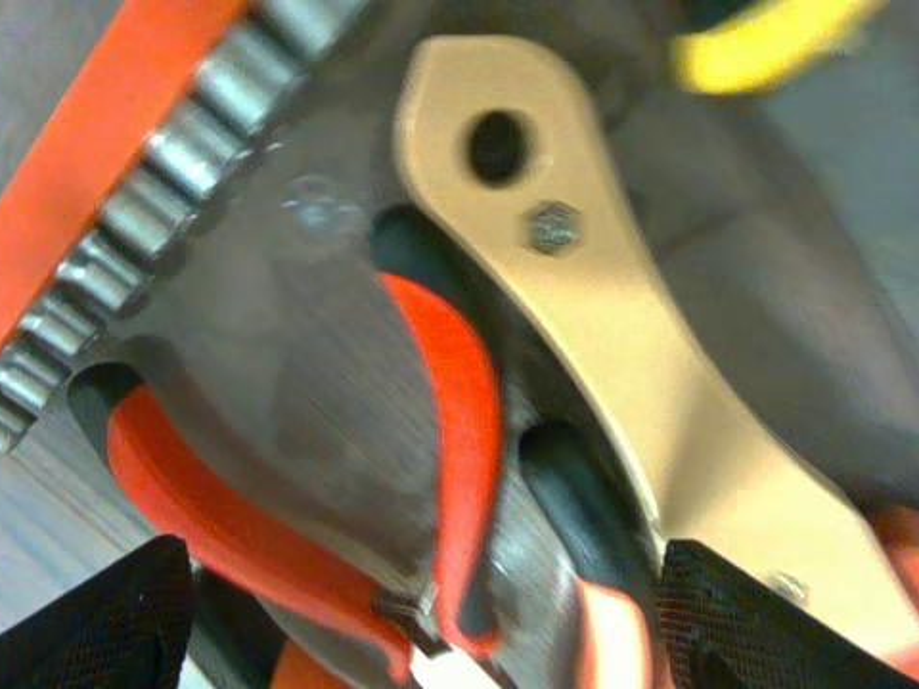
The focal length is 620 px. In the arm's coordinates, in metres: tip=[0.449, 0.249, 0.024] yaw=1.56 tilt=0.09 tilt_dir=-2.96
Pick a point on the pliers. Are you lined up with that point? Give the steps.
Pliers: at (249, 548)
Spot straight below the gripper: (427, 473)
Error right in the picture ≈ -0.032 m
Error up in the picture ≈ -0.007 m
Picture right, in the arm's axes = (cos(yaw), sin(yaw)) = (cos(1.56), sin(1.56)) = (0.011, 1.000)
Picture up, in the arm's axes = (-sin(yaw), cos(yaw)) = (-1.000, 0.011)
Move = error right · picture right + error up · picture up = -0.032 · (0.011, 1.000) + (-0.007) · (-1.000, 0.011) = (0.007, -0.032) m
Target = tip + move = (0.449, 0.249) + (0.007, -0.032) = (0.456, 0.217) m
Length of the move = √(0.007² + (-0.032)²) = 0.033 m
Lined up (within 0.02 m)? 0.033 ≥ 0.02, so no
